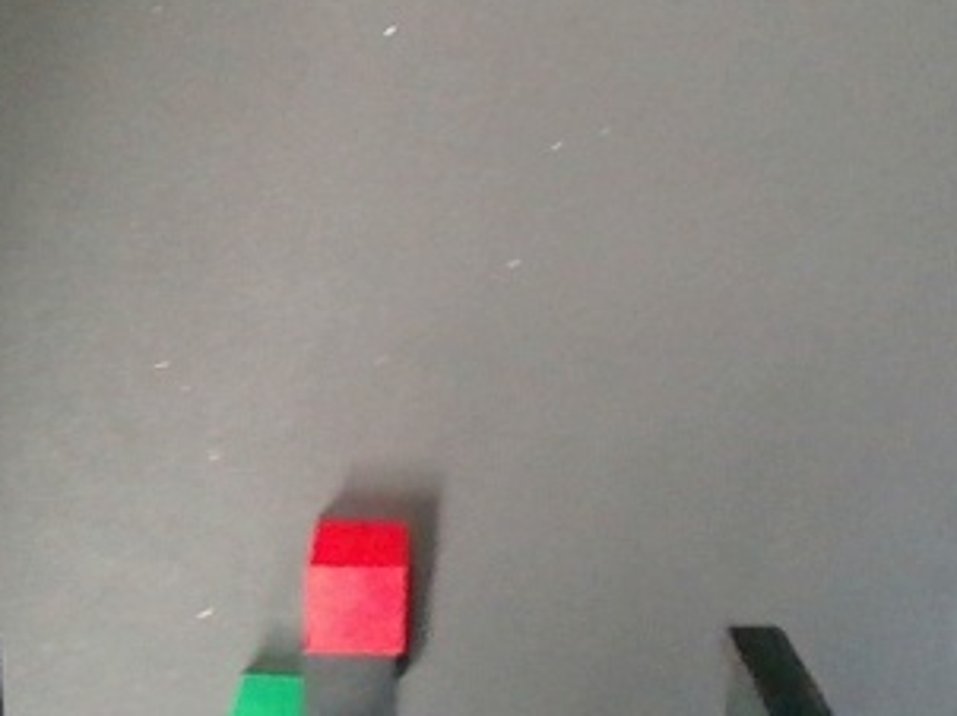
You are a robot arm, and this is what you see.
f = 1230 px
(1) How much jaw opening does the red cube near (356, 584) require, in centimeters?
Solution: It measures about 3.6 cm.
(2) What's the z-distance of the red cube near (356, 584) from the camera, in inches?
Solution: Somewhere near 17.1 in.
